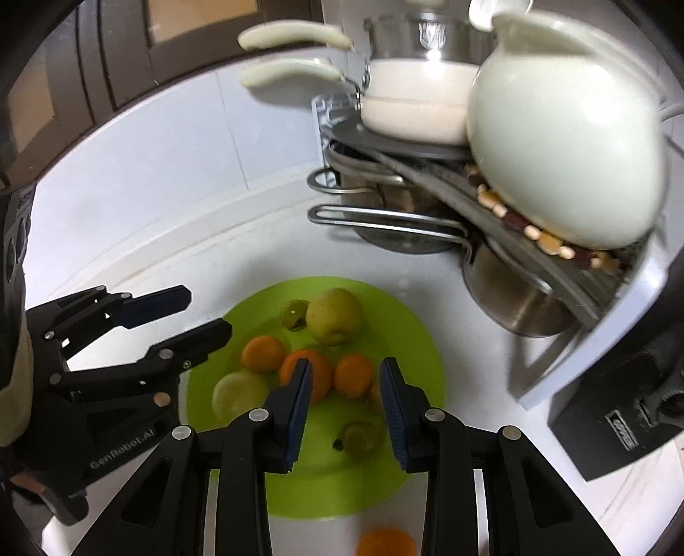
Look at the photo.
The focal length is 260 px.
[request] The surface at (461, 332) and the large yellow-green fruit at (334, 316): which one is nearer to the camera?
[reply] the large yellow-green fruit at (334, 316)
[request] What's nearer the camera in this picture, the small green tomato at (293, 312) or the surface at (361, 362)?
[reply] the surface at (361, 362)
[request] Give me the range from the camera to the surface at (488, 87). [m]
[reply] 0.099 metres
